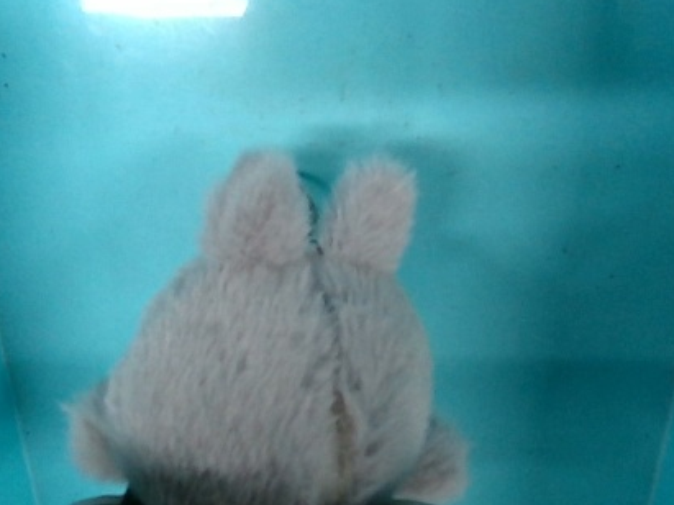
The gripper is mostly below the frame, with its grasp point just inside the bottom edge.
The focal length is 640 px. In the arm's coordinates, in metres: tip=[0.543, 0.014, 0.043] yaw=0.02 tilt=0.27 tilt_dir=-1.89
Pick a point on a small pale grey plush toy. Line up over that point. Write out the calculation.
Small pale grey plush toy: pixel (263, 409)
Where the gripper would land: (284, 396)
Offset right in the image: about 0.007 m (as if seen from straight overhead; perspective puts the point's pixel left of the landing spot)
Offset up in the image: about 0.047 m (as if seen from straight overhead; perspective puts the point's pixel below the landing spot)
Image right, in the arm's axes = (cos(yaw), sin(yaw)) = (cos(0.02), sin(0.02)) = (1.000, 0.020)
Image up, in the arm's axes = (-sin(yaw), cos(yaw)) = (-0.020, 1.000)
Move = offset right * image right + offset up * image up = 0.007 * (1.000, 0.020) + 0.047 * (-0.020, 1.000) = (0.006, 0.047) m
New position = tip + move = (0.543, 0.014) + (0.006, 0.047) = (0.549, 0.061) m
Length of the move = sqrt(0.006^2 + 0.047^2) = 0.047 m
Lined up before moving (within 0.02 m)? 0.047 >= 0.02, so no
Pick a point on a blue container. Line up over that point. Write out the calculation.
Blue container: pixel (578, 36)
Where the gripper would land: (284, 396)
Offset right in the image: about 0.079 m
Offset up in the image: about 0.110 m
Image right, in the arm's axes = (cos(yaw), sin(yaw)) = (cos(0.02), sin(0.02)) = (1.000, 0.020)
Image up, in the arm's axes = (-sin(yaw), cos(yaw)) = (-0.020, 1.000)
Move = offset right * image right + offset up * image up = 0.079 * (1.000, 0.020) + 0.110 * (-0.020, 1.000) = (0.077, 0.112) m
New position = tip + move = (0.543, 0.014) + (0.077, 0.112) = (0.620, 0.126) m
Length of the move = sqrt(0.077^2 + 0.112^2) = 0.136 m
Lined up before moving (within 0.02 m)? 0.136 >= 0.02, so no
